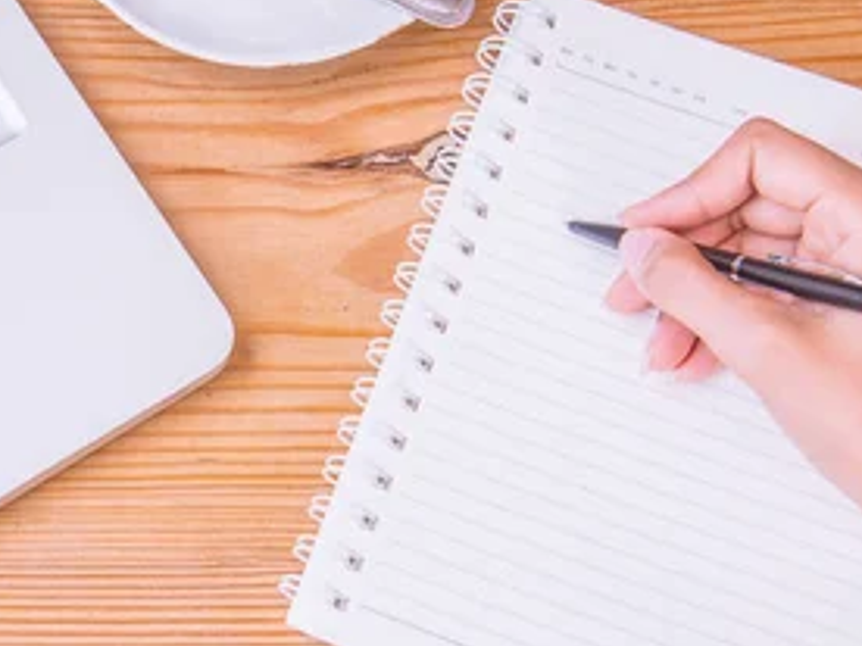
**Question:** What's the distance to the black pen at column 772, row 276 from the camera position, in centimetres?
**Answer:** About 77.9 cm

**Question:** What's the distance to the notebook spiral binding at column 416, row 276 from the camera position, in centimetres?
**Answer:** About 81.8 cm

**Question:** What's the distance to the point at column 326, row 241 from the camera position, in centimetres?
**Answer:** About 82.3 cm

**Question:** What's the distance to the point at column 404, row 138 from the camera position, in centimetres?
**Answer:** About 83.3 cm

